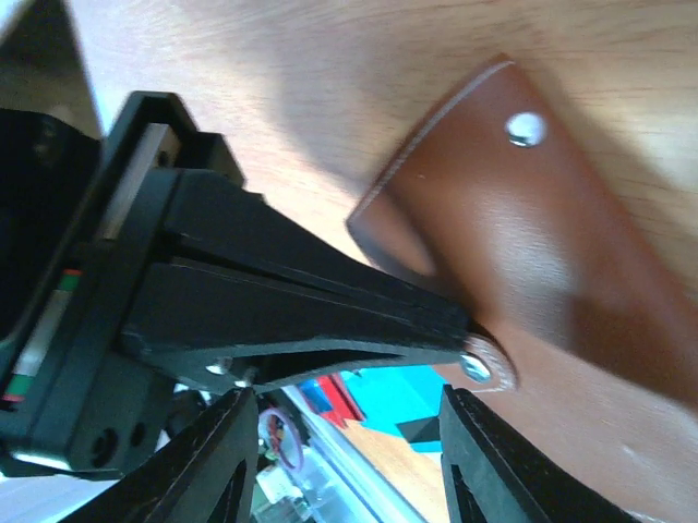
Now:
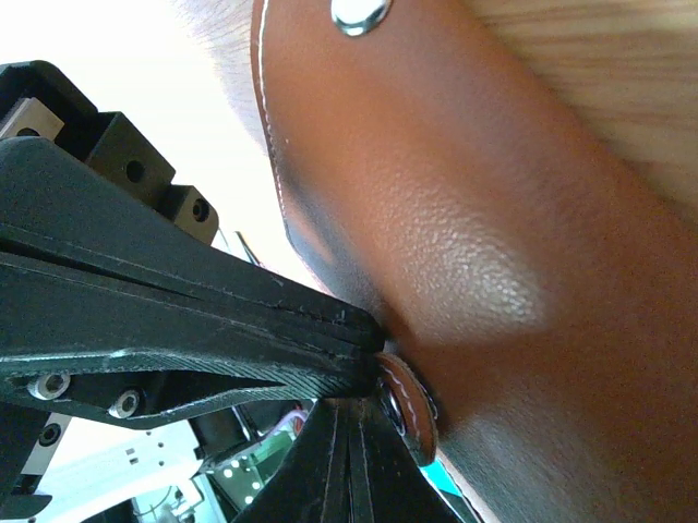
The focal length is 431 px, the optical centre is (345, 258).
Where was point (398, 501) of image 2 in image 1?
on the gripper
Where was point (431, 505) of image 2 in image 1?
on the gripper
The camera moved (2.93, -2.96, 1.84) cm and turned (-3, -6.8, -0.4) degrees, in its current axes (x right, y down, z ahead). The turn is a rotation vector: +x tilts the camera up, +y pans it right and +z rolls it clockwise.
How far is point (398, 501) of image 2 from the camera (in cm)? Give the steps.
In image 1: it moves with the camera, so can't triangulate
Estimated depth ≈ 5.3 cm
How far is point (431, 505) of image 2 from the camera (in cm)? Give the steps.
In image 1: it moves with the camera, so can't triangulate
Estimated depth ≈ 5.2 cm
